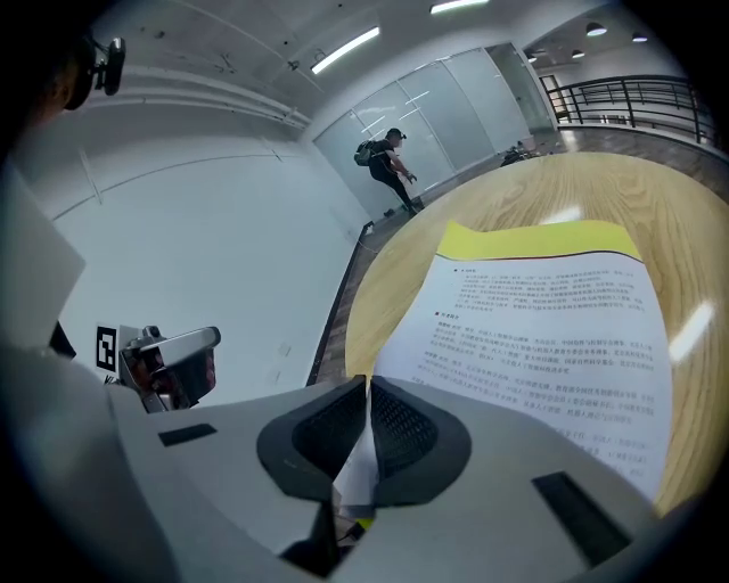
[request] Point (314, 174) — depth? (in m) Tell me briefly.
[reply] Somewhere near 2.90 m.
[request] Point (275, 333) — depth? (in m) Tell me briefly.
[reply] Somewhere near 1.30 m.
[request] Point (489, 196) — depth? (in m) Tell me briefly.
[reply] Somewhere near 0.25 m.
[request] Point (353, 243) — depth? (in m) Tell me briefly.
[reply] Somewhere near 3.14 m.
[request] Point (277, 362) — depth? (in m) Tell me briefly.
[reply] Somewhere near 1.21 m.
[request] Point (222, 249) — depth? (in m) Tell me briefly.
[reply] Somewhere near 1.11 m.
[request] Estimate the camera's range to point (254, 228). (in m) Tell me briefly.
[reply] Maybe 1.44 m.
